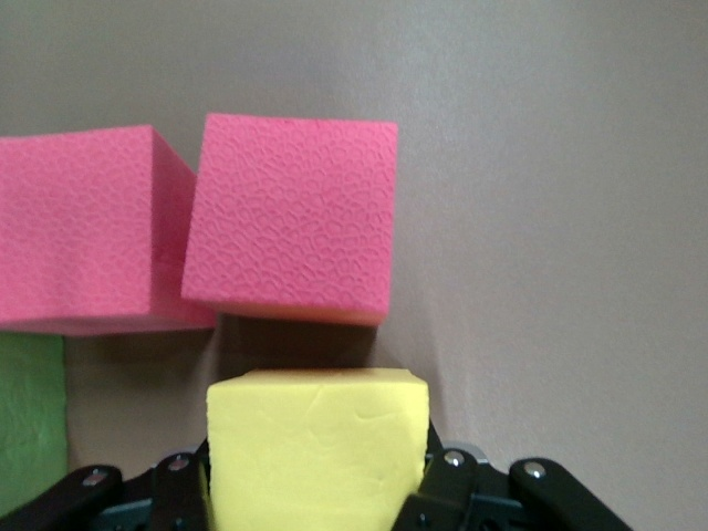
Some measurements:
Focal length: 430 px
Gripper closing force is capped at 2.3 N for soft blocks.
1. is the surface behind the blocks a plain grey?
Yes, plain grey
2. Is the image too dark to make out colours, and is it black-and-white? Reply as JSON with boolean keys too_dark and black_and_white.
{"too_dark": false, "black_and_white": false}
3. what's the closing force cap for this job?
2.3 N
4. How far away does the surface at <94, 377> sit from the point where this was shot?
176 mm.
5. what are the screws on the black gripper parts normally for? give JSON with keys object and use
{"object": "screw", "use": "fastening parts together"}
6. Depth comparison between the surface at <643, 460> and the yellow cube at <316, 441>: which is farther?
The surface at <643, 460>.
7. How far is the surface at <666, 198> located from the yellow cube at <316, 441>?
185 mm.
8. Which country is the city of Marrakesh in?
Morocco
